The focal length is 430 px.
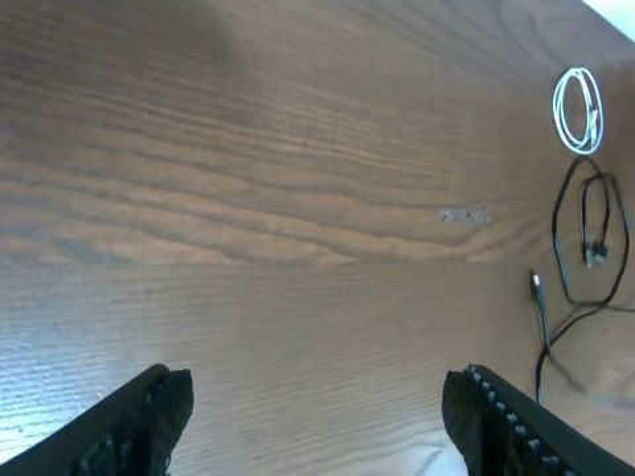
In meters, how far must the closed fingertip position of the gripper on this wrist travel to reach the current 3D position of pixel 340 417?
0.263

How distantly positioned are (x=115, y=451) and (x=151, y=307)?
0.192 meters

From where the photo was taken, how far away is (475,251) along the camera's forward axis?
0.436 m

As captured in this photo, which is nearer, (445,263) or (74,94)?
(74,94)

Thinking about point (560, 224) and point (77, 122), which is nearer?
point (77, 122)

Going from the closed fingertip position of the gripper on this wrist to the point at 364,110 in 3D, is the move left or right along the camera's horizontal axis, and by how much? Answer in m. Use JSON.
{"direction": "right", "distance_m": 0.038}

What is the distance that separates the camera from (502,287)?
0.465 metres

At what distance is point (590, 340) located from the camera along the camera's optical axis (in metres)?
0.601

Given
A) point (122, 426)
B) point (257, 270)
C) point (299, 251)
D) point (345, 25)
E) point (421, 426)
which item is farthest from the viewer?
point (421, 426)

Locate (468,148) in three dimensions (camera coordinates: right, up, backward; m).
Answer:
(0.151, 0.089, -0.426)

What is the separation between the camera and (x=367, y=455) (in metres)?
0.352

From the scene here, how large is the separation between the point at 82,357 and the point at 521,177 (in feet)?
1.507

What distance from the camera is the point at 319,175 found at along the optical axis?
12.57 inches

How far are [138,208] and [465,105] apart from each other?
1.066ft

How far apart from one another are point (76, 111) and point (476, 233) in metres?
0.362

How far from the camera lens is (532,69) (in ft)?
1.632

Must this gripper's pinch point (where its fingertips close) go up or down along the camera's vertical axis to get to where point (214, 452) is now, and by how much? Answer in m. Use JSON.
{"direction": "down", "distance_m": 0.104}

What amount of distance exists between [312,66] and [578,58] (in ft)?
1.469

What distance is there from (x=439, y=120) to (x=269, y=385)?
0.908ft

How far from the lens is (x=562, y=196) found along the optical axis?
54.4 centimetres

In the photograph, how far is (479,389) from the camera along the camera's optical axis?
8.5 cm

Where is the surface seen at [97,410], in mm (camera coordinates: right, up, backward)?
(-36, -29, -71)

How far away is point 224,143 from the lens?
275 mm

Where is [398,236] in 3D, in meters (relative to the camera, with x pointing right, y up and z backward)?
(0.070, 0.002, -0.369)

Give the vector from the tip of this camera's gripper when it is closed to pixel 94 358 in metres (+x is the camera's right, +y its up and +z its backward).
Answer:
(-0.121, -0.032, -0.137)

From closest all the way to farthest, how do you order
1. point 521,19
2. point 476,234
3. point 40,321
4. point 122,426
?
point 122,426 → point 40,321 → point 476,234 → point 521,19
